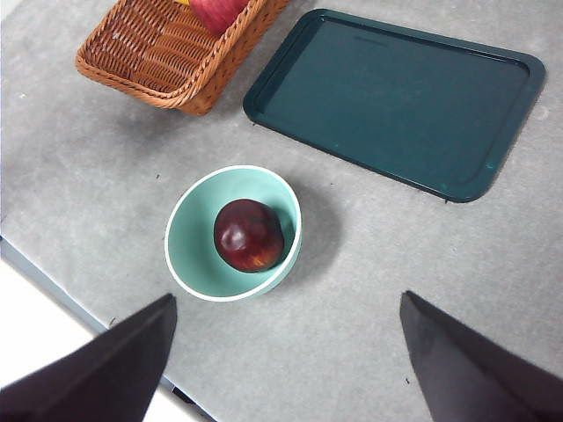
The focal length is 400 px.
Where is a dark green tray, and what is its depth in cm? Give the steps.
Pixel: (395, 97)
Opposite edges: (280, 46), (516, 138)
Size in the image = √((516 - 280)² + (138 - 46)²) = 253 px
Physical size ≈ 27.1 cm
Distance from the camera = focal length × physical size / size in the image = 400 × 27.1 / 253 = 42.8 cm
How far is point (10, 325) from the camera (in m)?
0.415
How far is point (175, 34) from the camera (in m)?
0.518
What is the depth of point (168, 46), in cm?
51.3
